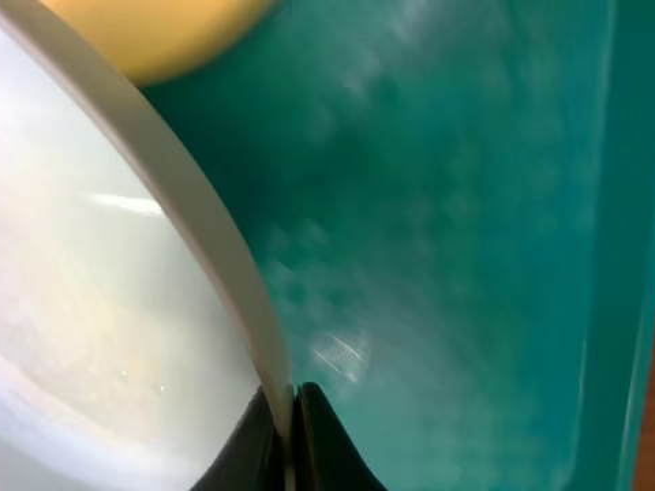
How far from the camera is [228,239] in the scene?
3.08 inches

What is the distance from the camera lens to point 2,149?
9.5cm

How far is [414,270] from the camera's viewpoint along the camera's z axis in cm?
17.6

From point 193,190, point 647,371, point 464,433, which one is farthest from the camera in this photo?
point 464,433

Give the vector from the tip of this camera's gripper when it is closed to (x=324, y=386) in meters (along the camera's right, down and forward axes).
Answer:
(0.007, 0.030, 0.108)

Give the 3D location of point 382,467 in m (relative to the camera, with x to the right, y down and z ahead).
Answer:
(0.026, 0.107, 0.216)

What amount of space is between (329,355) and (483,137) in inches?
4.25

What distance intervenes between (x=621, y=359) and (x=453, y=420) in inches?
2.74

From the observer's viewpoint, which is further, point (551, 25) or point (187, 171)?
point (551, 25)

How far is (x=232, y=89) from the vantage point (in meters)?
0.160

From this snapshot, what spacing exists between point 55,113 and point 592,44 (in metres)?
0.150

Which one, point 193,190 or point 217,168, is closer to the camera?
point 193,190

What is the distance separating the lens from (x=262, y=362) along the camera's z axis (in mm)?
77

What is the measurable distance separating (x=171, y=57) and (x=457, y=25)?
99mm

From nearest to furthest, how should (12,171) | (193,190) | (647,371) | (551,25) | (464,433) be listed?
1. (193,190)
2. (12,171)
3. (551,25)
4. (647,371)
5. (464,433)

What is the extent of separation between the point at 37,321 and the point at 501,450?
0.630ft

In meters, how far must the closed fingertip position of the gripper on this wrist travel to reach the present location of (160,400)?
0.043

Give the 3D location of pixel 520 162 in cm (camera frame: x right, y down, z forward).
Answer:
(6.5, -2.8, 15.6)

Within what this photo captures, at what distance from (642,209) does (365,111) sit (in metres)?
0.093

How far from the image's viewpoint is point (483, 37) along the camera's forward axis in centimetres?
14.3

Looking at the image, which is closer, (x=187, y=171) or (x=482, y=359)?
(x=187, y=171)

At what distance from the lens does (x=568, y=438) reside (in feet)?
0.636

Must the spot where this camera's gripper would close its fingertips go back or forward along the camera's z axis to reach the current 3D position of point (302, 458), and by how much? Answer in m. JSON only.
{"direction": "back", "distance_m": 0.027}

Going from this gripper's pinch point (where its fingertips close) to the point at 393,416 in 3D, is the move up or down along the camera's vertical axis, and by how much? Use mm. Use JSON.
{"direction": "down", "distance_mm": 43}

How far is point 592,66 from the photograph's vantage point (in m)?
0.142

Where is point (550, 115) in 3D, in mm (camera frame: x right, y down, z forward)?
(72, -42, 149)

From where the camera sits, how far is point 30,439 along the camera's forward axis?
0.455ft
